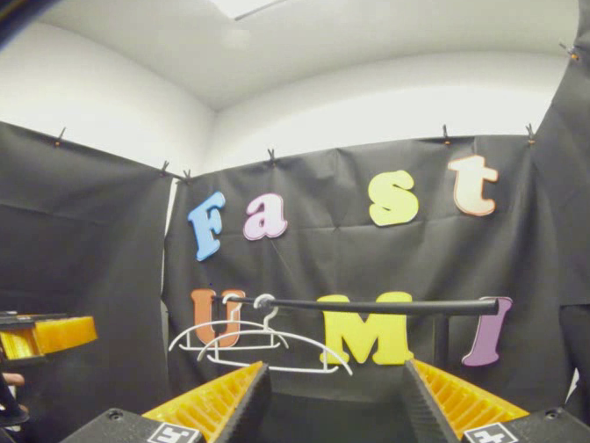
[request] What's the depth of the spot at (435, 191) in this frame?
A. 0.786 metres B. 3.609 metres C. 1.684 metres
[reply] A
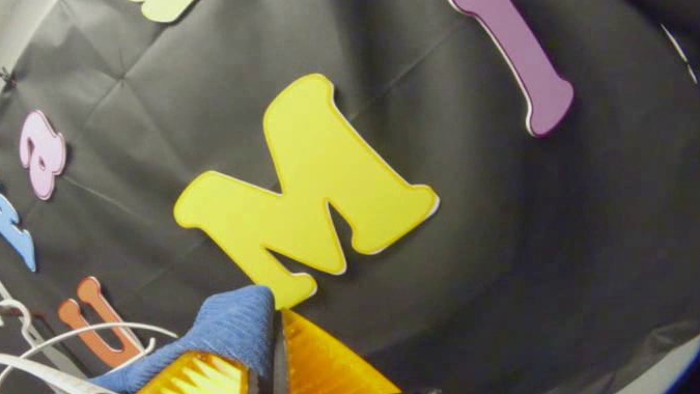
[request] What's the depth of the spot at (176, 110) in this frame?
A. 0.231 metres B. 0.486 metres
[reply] B
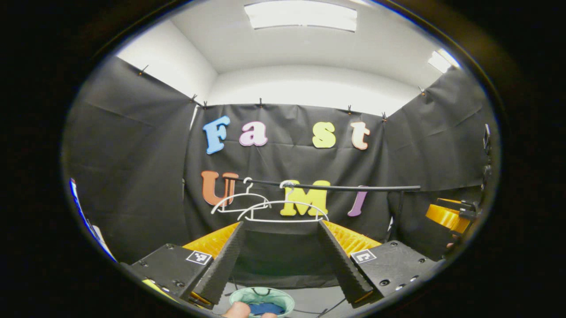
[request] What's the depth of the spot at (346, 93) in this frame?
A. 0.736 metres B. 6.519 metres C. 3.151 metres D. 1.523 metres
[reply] D
